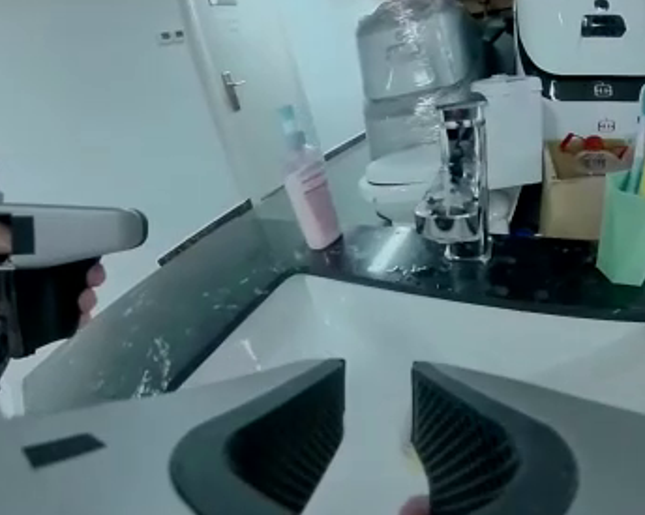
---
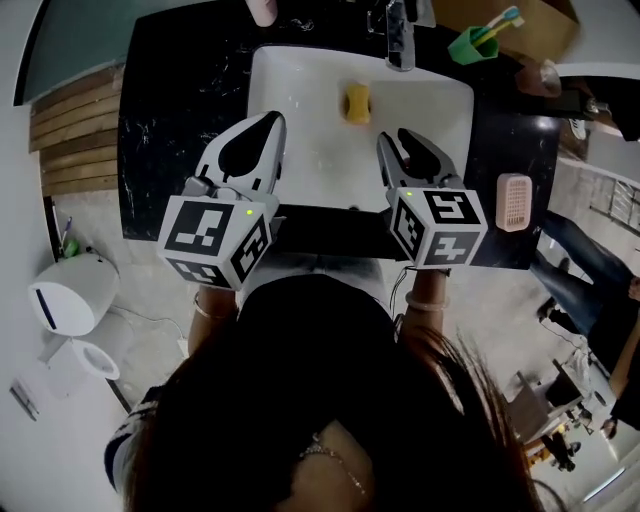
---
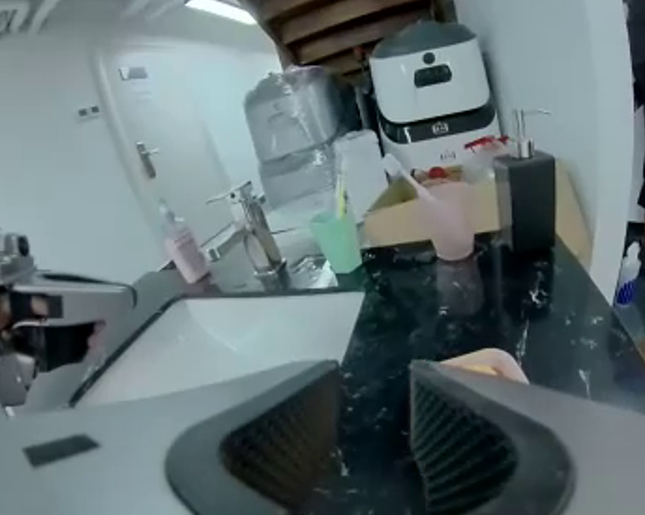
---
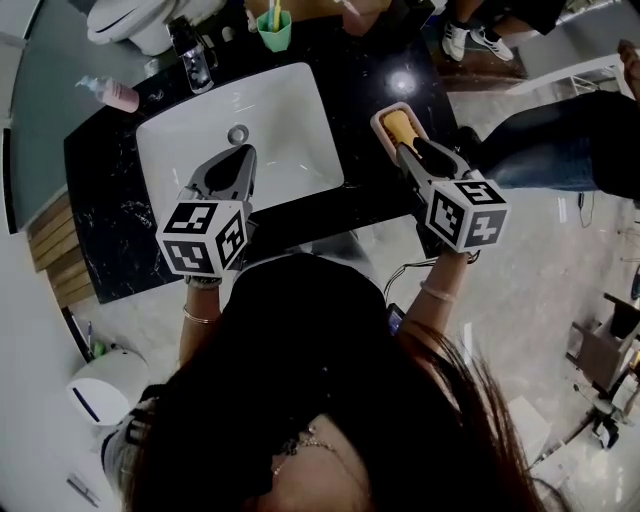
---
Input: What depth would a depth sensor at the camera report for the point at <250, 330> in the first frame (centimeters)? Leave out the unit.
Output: 34.1
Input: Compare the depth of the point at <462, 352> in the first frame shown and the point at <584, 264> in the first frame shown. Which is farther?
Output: point at <462, 352> in the first frame shown
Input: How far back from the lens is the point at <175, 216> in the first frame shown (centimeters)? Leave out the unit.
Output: 204.7
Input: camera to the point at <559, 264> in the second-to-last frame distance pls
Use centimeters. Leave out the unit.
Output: 27.8
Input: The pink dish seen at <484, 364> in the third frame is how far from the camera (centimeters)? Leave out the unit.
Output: 20.1
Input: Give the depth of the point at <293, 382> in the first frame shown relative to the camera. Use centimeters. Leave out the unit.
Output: 8.8
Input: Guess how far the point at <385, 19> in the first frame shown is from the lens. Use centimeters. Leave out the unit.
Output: 93.1
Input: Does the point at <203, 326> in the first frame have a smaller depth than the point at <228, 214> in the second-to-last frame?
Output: Yes
